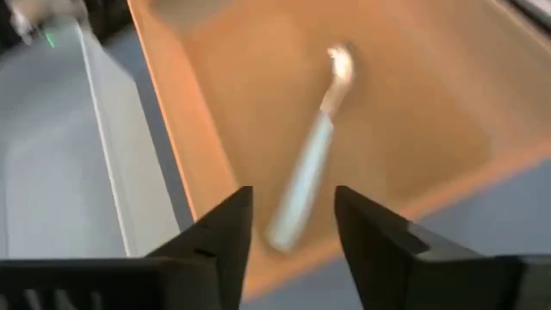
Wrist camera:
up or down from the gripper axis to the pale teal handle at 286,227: Down.
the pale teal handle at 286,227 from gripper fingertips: 95mm.
